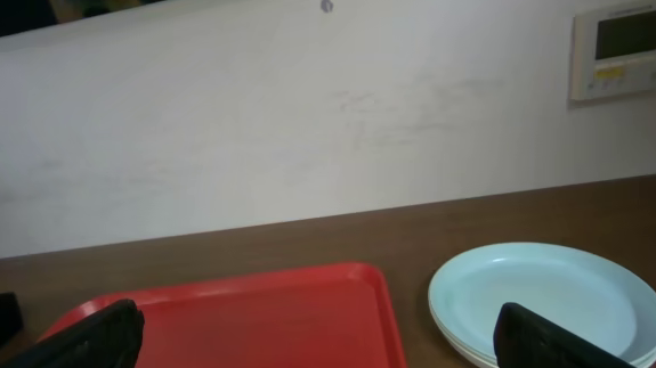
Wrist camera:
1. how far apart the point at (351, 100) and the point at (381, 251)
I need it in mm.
235 millimetres
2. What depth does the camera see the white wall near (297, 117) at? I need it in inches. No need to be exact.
Depth: 23 inches.
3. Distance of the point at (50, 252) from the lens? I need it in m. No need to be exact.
The point at (50, 252) sits about 0.70 metres away.
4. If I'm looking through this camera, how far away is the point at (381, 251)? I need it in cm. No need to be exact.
Estimated at 52 centimetres.
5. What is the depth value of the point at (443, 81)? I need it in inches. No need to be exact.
I'd say 22 inches.
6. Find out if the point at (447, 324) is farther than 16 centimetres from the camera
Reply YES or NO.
YES
